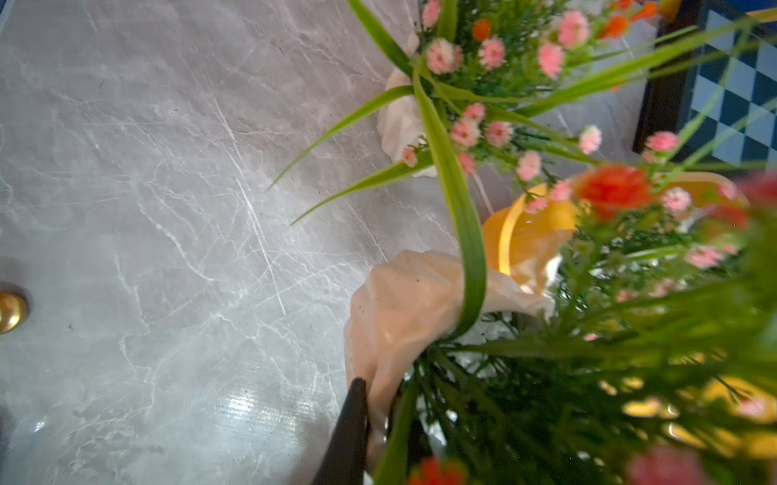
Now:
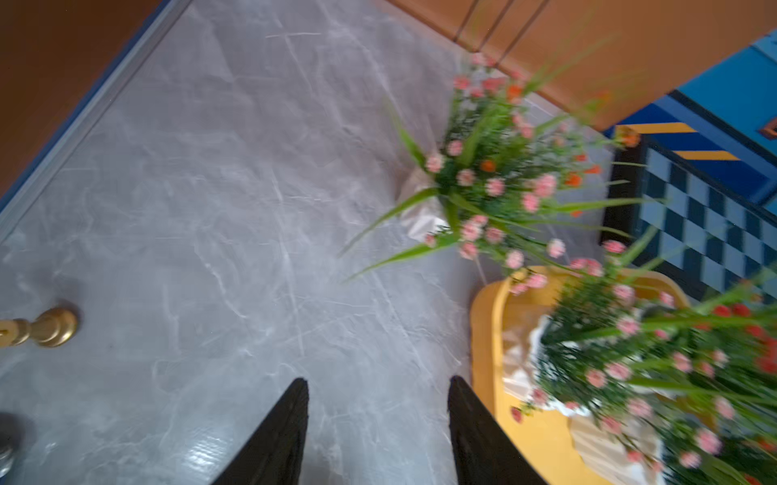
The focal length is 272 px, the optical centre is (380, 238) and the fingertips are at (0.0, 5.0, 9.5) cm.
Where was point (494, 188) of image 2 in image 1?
[490, 56]
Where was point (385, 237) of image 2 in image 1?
[366, 170]
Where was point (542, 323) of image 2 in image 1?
[560, 251]
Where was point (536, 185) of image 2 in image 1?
[557, 30]
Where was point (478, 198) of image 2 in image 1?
[471, 82]
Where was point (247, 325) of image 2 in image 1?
[217, 289]
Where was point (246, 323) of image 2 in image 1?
[215, 286]
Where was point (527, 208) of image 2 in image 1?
[544, 73]
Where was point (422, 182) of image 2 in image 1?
[399, 81]
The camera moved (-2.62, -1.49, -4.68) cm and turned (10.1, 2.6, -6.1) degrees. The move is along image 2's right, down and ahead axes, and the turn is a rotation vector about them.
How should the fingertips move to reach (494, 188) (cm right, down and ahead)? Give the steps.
In image 1: (490, 56)
Lens distortion: small
With the camera's turn undone = (490, 56) rotated by (-10.1, -2.6, 6.1) degrees = (481, 131)
Parallax in y = 131 - 188 = -57 px
Pixels from centre = 131 - 238 = -107 px
Depth = (focal length * move down - pixels from centre * move ahead) / parallax = (272 * (-1.49) - (-107) * (-4.68)) / (-57) = (-405.28 - 500.76) / (-57) = -906.04 / (-57) = 15.9 cm
Right of the camera ~ 6.7 cm
Down from the camera ~ -2.7 cm
From the fingertips = (right, down, depth) - fingertips = (6.7, -2.7, 15.9) - (0.0, 5.0, 9.5) = (6.7, -7.7, 6.4) cm
Between the fingers? no
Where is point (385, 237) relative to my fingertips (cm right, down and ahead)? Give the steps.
In image 1: (366, 170)
Lens distortion: small
With the camera's turn undone = (366, 170) rotated by (-10.1, -2.6, 6.1) degrees = (359, 217)
Parallax in x = 359 - 385 = -26 px
Pixels from centre = 359 - 380 = -21 px
Depth = (focal length * move right - pixels from centre * move ahead) / parallax = (272 * (-2.62) - (-21) * (-4.68)) / (-26) = (-712.64 - 98.28) / (-26) = -810.92 / (-26) = 31.2 cm
Right of the camera = (x - centre x) * depth / focal length = (385 - 380) * 31.2 / 272 = 0.6 cm
Down from the camera = (y - centre y) * depth / focal length = (237 - 238) * 31.2 / 272 = -0.1 cm
From the fingertips = (right, down, depth) - fingertips = (0.6, -0.1, 31.2) - (0.0, 5.0, 9.5) = (0.6, -5.1, 21.7) cm
Between the fingers? no
